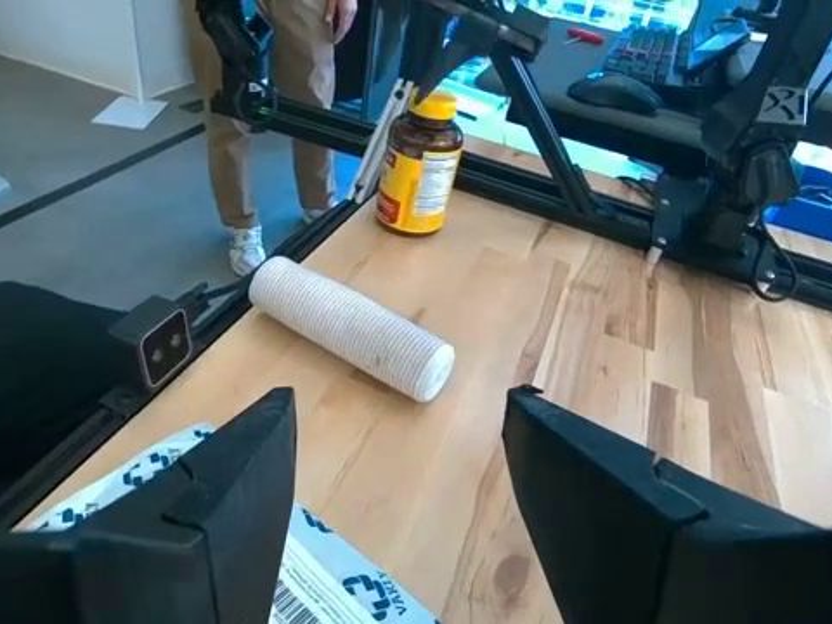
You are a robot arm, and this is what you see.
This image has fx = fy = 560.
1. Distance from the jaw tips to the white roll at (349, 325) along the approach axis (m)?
0.279m ahead.
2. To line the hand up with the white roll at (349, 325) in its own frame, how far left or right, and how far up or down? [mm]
It's 15mm to the left and 94mm down.
